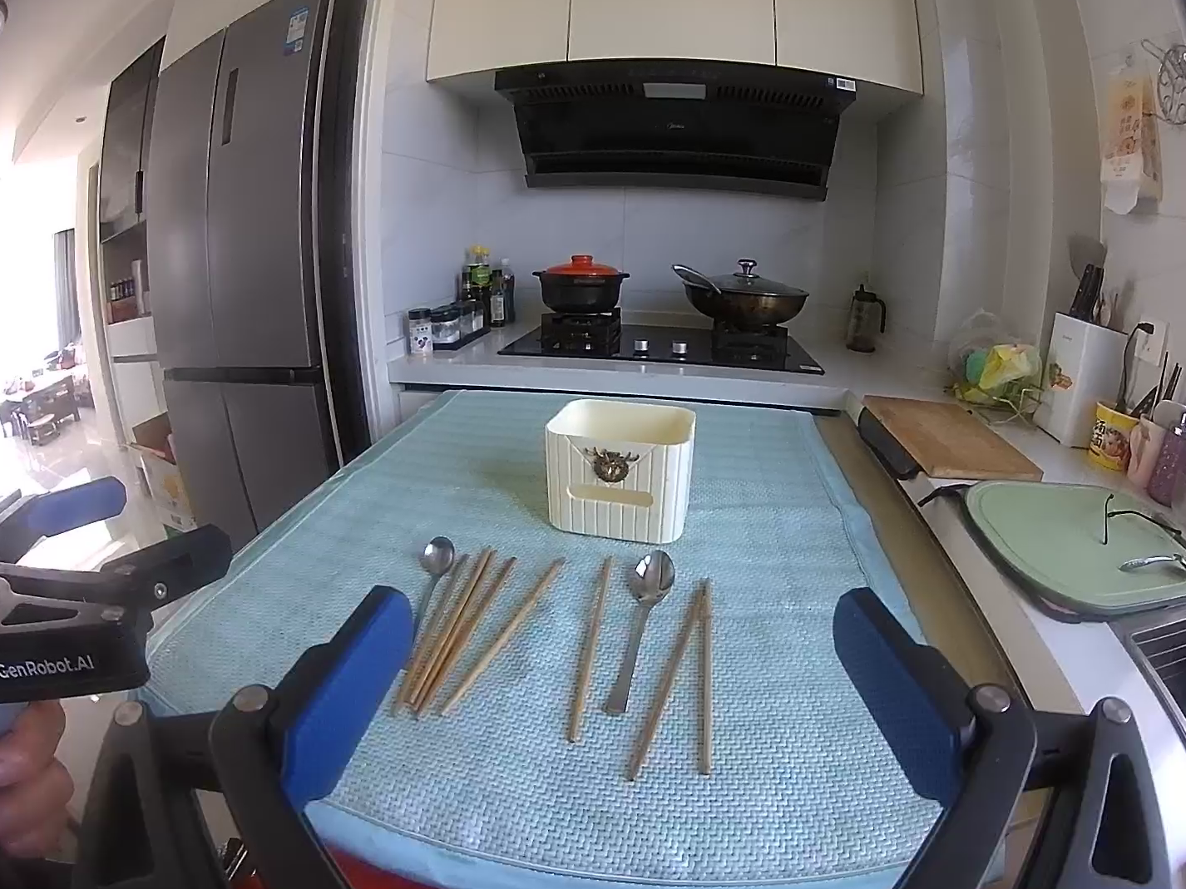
Q: From this photo, how wide is the cream utensil holder, in centimeters?
A: Maybe 16.0 centimetres.
Q: distance from camera to the cream utensil holder, in centimeters?
A: 54.4 centimetres.
Q: When you look at this picture and think about how far things are from the camera, which would you say is nearer, the wooden cutting board or the chopstick at <594, 622>?
A: The chopstick is closer.
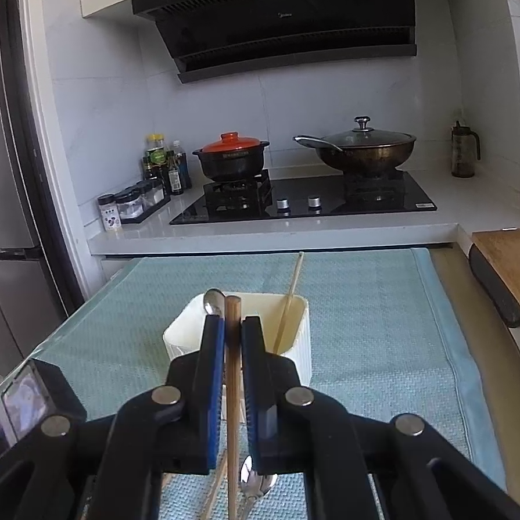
Q: From this photo, how wide is the red-lidded pot, in centimeters?
A: Maybe 20.0 centimetres.
Q: distance from camera to the wooden cutting board, in centimeters?
A: 47.4 centimetres.
Q: When you look at this picture and think about how far things are from the camera, which would you say is nearer, the red-lidded pot or the chopstick at <298, 264>?
A: The chopstick is closer.
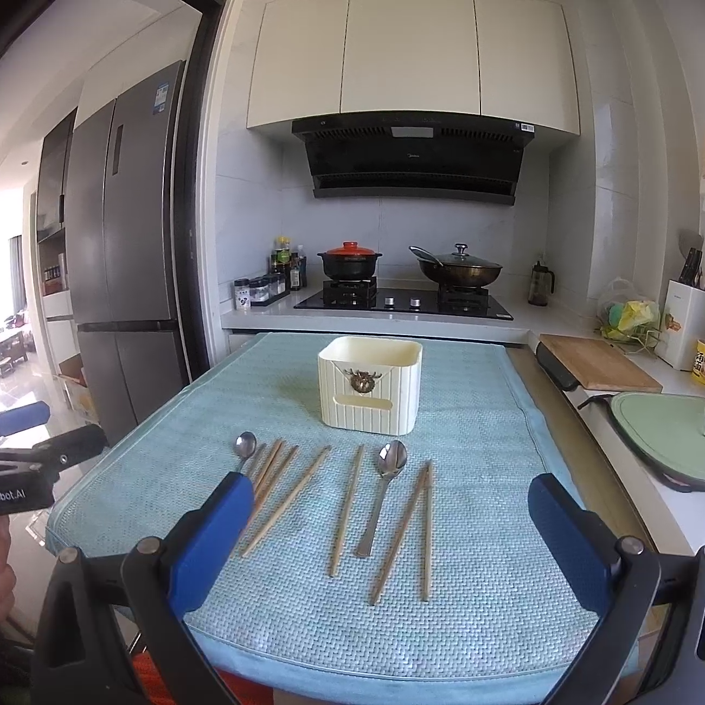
Q: distance from camera to the chopstick at <360, 454>, in centimeters?
A: 48.7 centimetres.
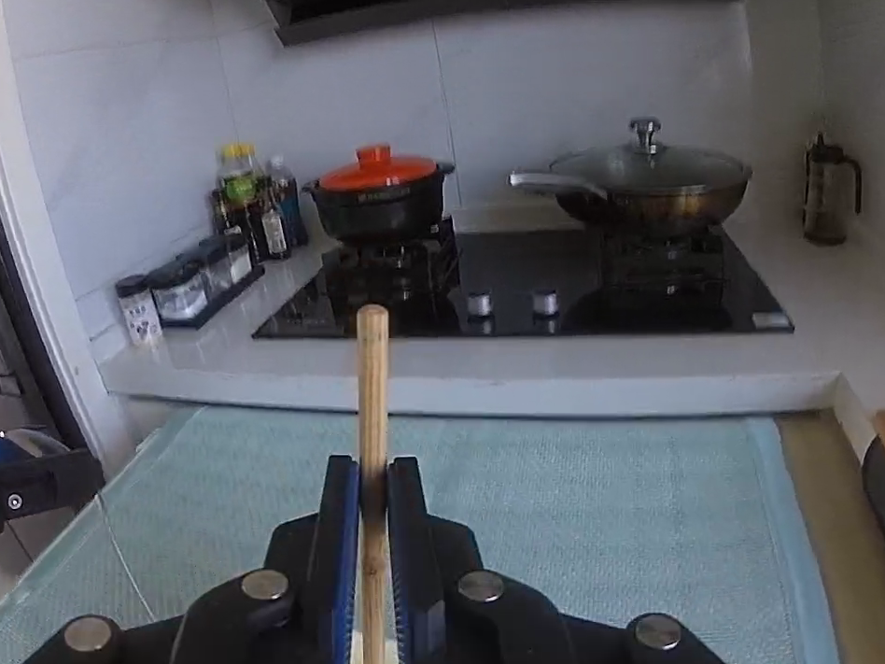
Q: distance from camera to the wooden chopstick, in centimeters?
A: 13.4 centimetres.
